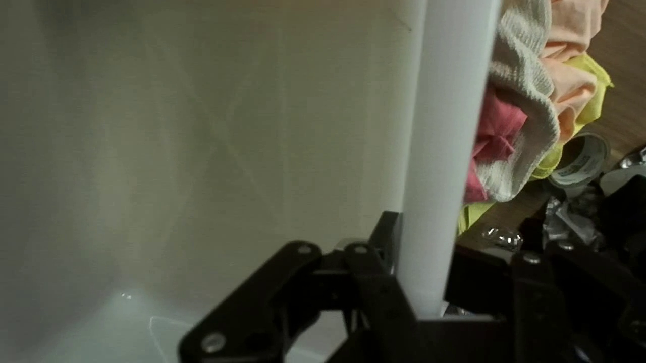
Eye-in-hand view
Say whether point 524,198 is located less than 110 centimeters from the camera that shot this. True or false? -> true
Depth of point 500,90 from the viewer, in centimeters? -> 44 centimeters
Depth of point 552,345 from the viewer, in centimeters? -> 8 centimeters
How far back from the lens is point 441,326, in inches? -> 4 inches
